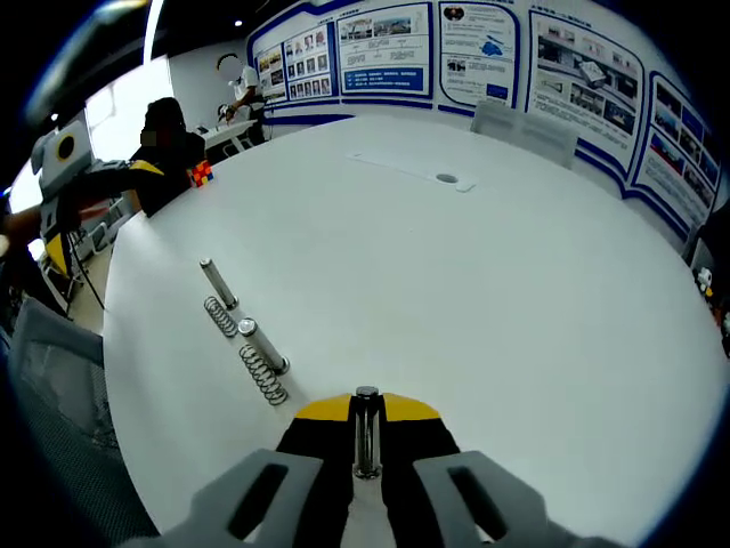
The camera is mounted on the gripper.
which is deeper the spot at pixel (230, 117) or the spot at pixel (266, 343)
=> Comparing the spot at pixel (230, 117) with the spot at pixel (266, 343), the object at greater depth is the spot at pixel (230, 117).
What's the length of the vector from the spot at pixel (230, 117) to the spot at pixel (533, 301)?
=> Measured in 3D, the distance from the spot at pixel (230, 117) to the spot at pixel (533, 301) is 2793 millimetres.
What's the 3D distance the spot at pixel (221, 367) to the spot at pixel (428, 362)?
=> The straight-line distance between the spot at pixel (221, 367) and the spot at pixel (428, 362) is 165 millimetres.
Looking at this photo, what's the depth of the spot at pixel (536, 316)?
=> The range from the camera to the spot at pixel (536, 316) is 184 millimetres.
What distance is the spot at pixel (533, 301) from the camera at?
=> The distance from the camera to the spot at pixel (533, 301) comes out to 196 millimetres.
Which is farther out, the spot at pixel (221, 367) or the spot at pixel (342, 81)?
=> Checking the spot at pixel (221, 367) against the spot at pixel (342, 81), the farther from the camera turns out to be the spot at pixel (342, 81).
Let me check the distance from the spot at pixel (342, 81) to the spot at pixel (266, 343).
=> As the crow flies, the spot at pixel (342, 81) to the spot at pixel (266, 343) is 3040 millimetres.
